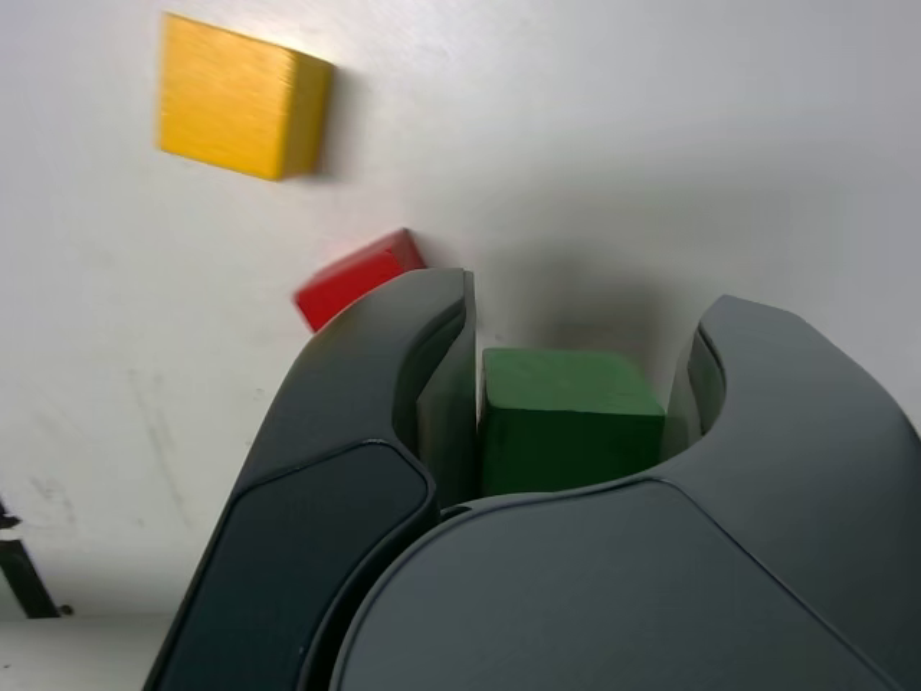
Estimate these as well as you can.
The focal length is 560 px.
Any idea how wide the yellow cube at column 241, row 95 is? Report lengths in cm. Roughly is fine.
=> 4 centimetres.
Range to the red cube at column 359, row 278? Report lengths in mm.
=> 198 millimetres.
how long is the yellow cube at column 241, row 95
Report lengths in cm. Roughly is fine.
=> 6 centimetres.
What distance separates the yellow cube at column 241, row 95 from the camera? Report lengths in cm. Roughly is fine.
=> 17 centimetres.
